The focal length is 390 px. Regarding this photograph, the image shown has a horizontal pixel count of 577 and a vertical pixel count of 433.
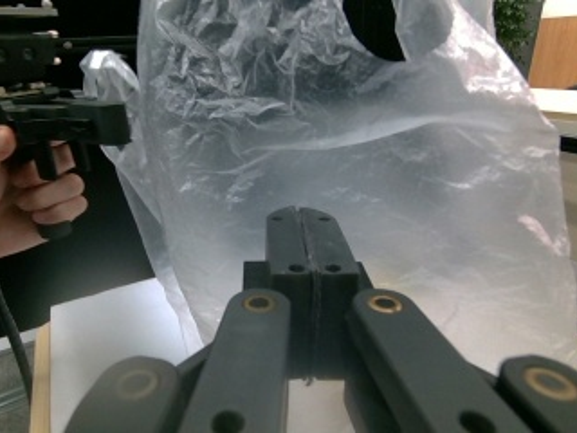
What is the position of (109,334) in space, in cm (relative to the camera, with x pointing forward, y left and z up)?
(48.1, 22.7, -15.0)

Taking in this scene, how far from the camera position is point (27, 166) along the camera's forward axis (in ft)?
0.844

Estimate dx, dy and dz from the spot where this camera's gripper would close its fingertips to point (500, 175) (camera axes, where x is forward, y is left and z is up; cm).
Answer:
(0.6, -6.1, 1.8)

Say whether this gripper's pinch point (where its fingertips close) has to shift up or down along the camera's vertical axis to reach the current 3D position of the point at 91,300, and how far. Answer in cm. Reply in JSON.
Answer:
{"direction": "down", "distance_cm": 11.5}

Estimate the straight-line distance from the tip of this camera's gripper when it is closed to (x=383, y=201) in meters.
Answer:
0.036

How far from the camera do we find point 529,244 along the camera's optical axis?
122 millimetres

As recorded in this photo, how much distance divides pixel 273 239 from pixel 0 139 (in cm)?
21.7

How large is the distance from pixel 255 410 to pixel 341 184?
0.094 meters

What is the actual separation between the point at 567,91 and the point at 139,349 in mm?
1974

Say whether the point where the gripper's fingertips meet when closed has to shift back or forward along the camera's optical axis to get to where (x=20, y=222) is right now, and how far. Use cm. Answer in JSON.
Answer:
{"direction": "forward", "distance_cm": 16.9}

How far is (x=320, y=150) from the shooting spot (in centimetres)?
13.2

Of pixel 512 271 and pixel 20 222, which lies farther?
pixel 20 222

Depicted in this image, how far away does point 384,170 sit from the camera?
130mm

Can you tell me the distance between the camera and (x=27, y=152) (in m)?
0.254

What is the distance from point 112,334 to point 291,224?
1.518ft

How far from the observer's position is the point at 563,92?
1.687 m

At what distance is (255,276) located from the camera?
87mm

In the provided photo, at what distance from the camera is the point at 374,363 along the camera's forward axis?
0.198 ft

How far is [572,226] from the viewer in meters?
1.356

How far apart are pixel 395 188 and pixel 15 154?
25.7 cm

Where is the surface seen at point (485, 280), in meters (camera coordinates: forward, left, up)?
(0.125, -0.061, -0.020)

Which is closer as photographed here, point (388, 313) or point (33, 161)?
point (388, 313)

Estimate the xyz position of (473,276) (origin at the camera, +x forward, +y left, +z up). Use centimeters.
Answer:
(12.5, -5.7, -1.9)

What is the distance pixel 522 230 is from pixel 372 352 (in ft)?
0.278

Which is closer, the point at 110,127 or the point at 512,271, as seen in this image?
the point at 512,271

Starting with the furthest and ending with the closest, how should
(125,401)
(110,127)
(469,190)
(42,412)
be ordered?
(42,412), (110,127), (469,190), (125,401)

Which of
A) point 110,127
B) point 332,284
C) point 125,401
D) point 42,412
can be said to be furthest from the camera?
point 42,412
